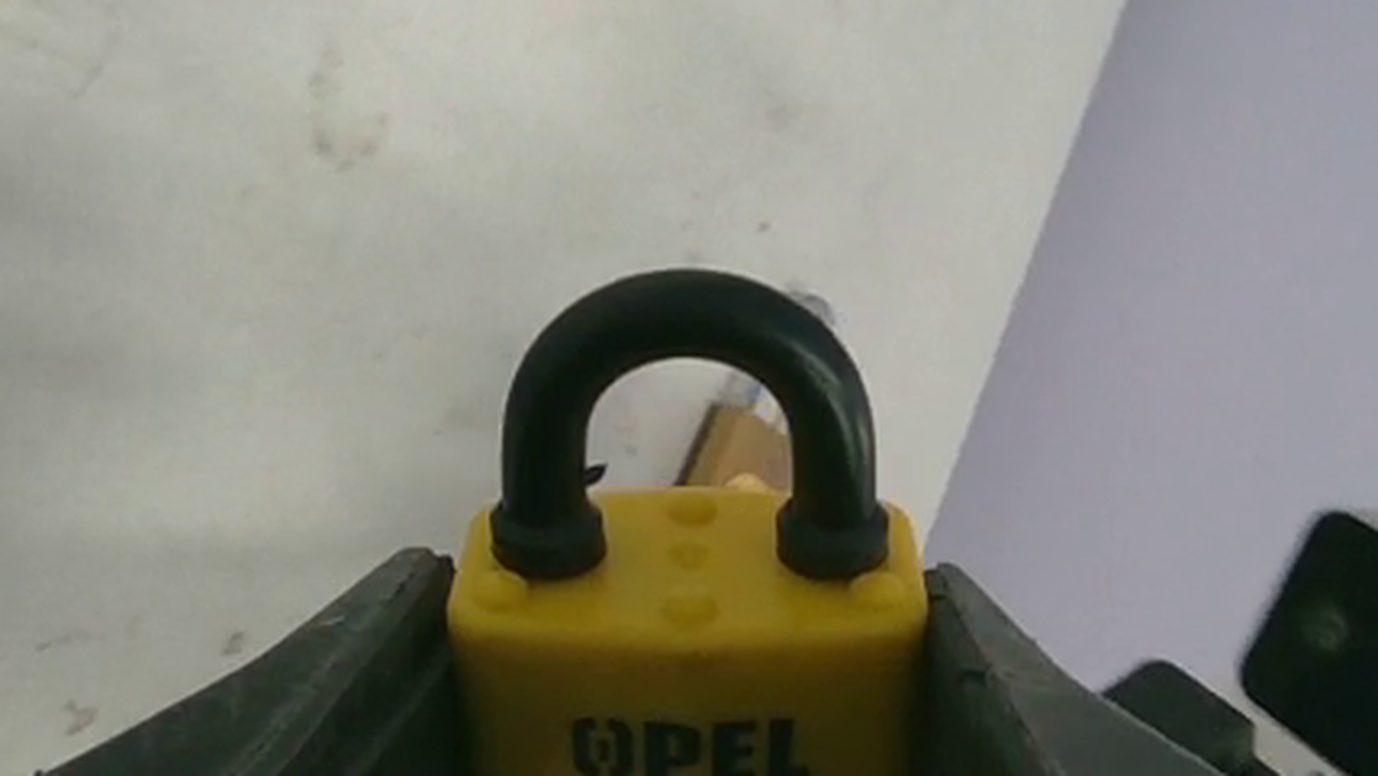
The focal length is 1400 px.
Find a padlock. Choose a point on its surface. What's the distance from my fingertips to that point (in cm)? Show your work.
Where the fingertips would meet: pixel (688, 585), depth ≈ 14.9 cm
Padlock: pixel (680, 619), depth ≈ 12.2 cm
Ahead = object depth − fingertip depth = 12.2 − 14.9 = -2.7 cm
Right of the fingertips ≈ 0.0 cm
Down from the fingertips ≈ 0.0 cm
Straight-line distance = √(ahead² + right² + down²) = √((-2.7)² + 0.0² + 0.0²) = 2.7 cm
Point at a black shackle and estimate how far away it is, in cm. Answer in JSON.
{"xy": [680, 313], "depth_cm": 11.8}
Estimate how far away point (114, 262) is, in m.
0.23
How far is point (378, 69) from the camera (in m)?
0.27
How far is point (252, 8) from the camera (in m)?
0.24
